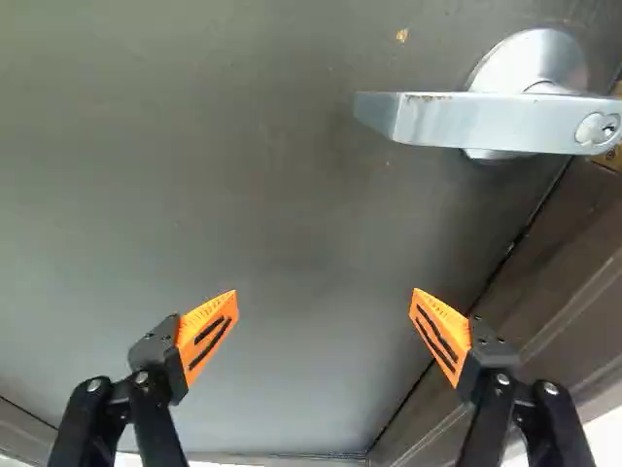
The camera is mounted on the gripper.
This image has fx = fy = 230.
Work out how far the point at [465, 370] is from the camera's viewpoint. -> Around 0.12 metres.
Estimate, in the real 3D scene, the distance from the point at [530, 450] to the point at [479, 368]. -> Around 0.04 metres.
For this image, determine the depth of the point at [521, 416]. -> Around 0.10 metres.
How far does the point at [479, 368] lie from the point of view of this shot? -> Around 0.11 metres.
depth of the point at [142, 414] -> Around 0.09 metres.
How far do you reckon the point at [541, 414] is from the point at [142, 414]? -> Around 0.16 metres.
